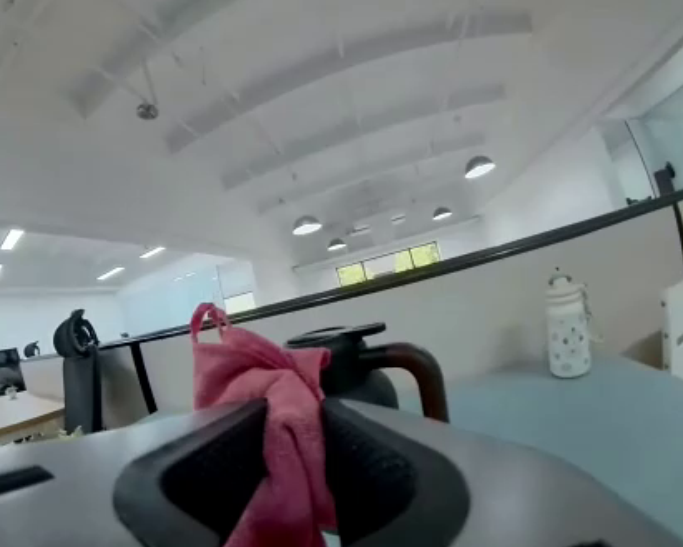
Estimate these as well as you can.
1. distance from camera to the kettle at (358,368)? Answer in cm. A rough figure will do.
Around 22 cm
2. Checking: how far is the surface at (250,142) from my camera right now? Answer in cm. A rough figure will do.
Around 356 cm
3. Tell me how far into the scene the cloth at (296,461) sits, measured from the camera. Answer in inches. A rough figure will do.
Around 4 in
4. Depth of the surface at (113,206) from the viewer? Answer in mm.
Around 2314 mm
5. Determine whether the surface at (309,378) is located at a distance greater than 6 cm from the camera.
Yep
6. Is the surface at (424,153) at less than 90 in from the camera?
Nope
